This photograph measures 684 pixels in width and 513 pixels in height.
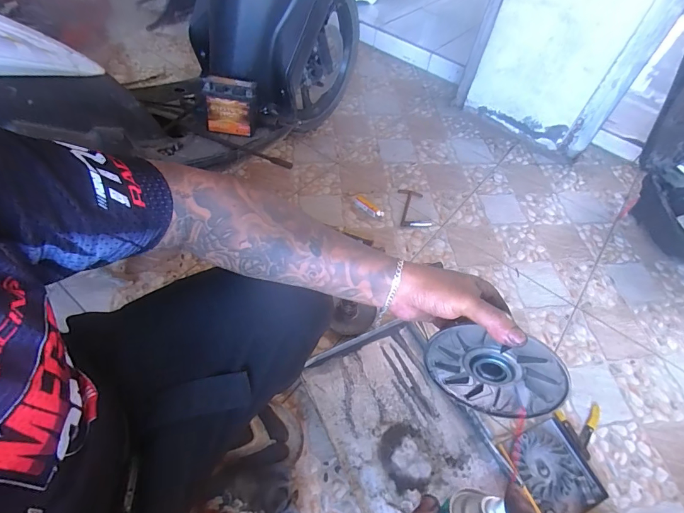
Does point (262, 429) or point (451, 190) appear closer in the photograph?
point (262, 429)

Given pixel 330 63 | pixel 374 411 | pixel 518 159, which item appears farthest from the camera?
pixel 518 159

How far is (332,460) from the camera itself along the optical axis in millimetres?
702

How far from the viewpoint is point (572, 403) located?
813 millimetres

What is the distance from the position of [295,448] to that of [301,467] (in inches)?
1.67

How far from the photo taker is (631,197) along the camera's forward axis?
126.6 centimetres

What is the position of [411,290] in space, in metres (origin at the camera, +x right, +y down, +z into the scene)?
(0.068, 0.034, 0.365)

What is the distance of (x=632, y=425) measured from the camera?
0.799 m

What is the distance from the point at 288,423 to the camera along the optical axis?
0.715 meters

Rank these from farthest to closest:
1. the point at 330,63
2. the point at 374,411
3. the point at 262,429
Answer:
the point at 330,63
the point at 374,411
the point at 262,429

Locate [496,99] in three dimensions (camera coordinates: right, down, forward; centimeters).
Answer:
(57.4, -58.3, 138.3)

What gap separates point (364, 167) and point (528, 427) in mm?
855

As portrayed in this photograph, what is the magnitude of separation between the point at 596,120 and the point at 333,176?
0.911m

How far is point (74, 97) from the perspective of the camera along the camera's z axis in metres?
0.548

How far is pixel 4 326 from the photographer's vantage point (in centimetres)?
22.2

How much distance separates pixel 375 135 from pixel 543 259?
69.2cm

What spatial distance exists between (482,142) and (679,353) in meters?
0.871

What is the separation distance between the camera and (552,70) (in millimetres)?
1220

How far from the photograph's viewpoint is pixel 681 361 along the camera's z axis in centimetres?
90.7

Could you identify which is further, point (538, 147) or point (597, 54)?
point (538, 147)

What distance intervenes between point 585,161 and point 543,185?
0.834 ft

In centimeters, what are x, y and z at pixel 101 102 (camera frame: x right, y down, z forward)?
(-38.5, -24.7, 59.8)
